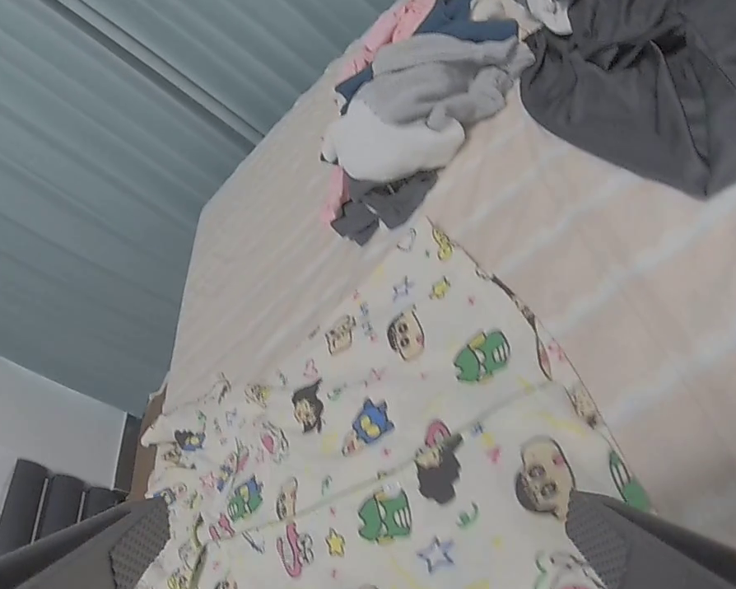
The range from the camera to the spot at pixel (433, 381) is 0.337 m.
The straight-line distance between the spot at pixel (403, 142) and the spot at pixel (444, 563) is 0.398 m.
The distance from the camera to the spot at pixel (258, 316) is 0.650 m.
